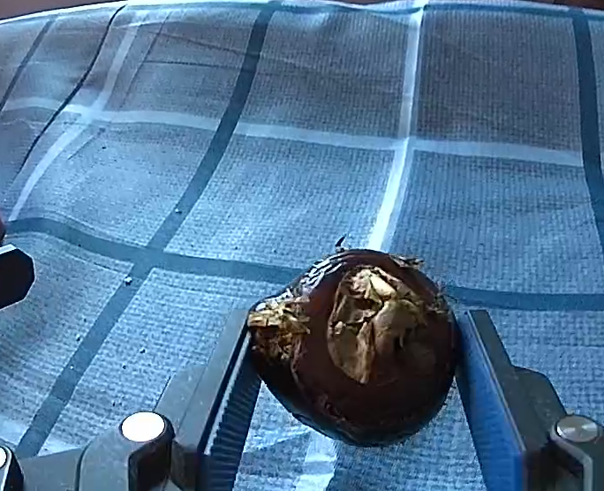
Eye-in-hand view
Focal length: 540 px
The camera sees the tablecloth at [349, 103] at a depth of 306 mm.
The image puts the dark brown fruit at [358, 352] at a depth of 103 mm.
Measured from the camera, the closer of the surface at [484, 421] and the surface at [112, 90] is the surface at [484, 421].
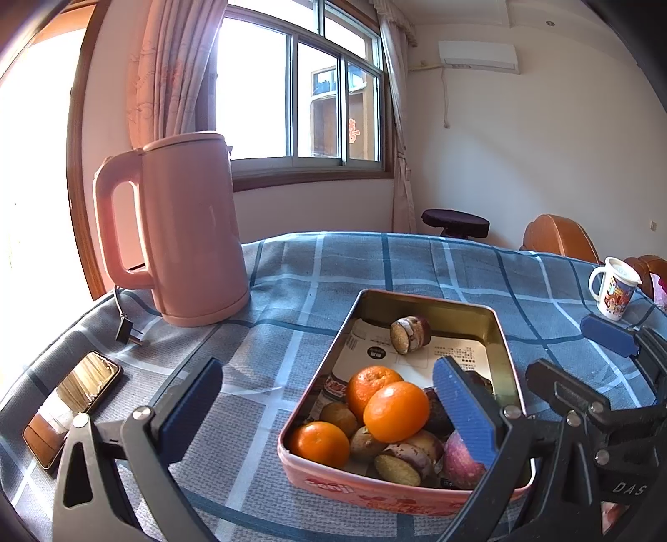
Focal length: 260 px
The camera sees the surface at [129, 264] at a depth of 799 mm.
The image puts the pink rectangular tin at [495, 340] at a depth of 206 mm.
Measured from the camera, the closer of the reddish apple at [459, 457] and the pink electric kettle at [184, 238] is the reddish apple.
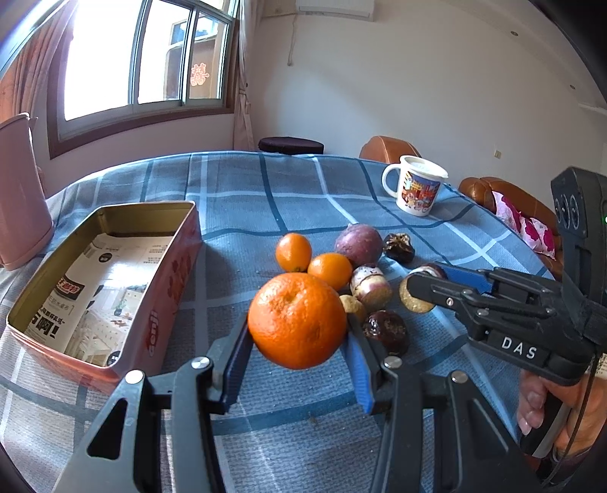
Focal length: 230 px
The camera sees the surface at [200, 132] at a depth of 1584 mm.
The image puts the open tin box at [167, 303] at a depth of 151 mm.
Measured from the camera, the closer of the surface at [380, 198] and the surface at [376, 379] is the surface at [376, 379].
